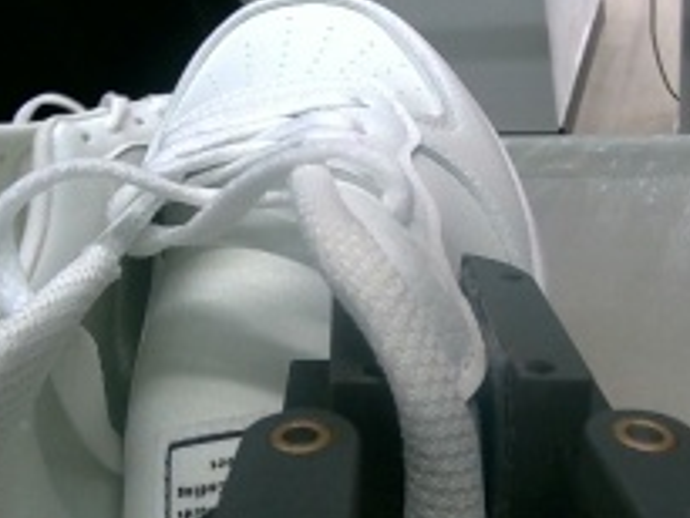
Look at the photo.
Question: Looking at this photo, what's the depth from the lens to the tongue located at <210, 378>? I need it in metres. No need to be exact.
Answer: 0.12 m

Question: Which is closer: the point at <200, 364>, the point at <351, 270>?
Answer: the point at <351, 270>

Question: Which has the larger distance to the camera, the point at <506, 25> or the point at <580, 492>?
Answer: the point at <506, 25>

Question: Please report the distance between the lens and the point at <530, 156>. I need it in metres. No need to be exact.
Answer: 0.35 m

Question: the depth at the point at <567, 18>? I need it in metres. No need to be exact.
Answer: 1.78 m

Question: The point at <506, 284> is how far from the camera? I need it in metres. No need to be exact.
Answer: 0.10 m

